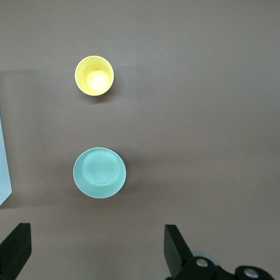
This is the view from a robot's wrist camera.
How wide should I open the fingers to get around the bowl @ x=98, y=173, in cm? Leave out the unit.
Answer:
12.3
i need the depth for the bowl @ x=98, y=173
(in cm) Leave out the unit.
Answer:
55.3
